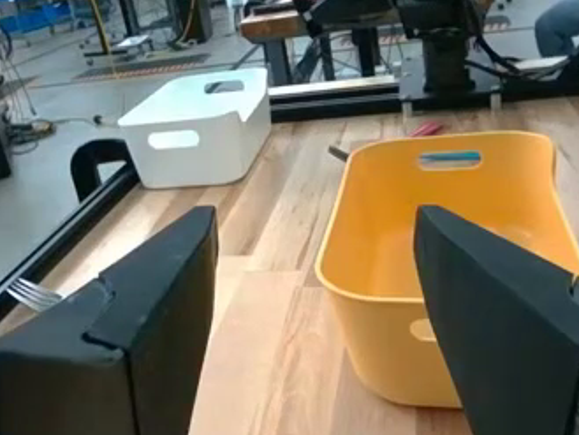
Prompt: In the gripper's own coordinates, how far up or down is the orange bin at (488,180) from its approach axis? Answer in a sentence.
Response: For the arm to point straight at the orange bin at (488,180), its up/down shift in the end effector's frame is 12.6 centimeters down.

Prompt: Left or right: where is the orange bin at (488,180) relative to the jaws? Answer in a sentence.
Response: Horizontally, the orange bin is offset from the gripper to the right.

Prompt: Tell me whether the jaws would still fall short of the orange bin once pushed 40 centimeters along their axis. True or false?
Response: False

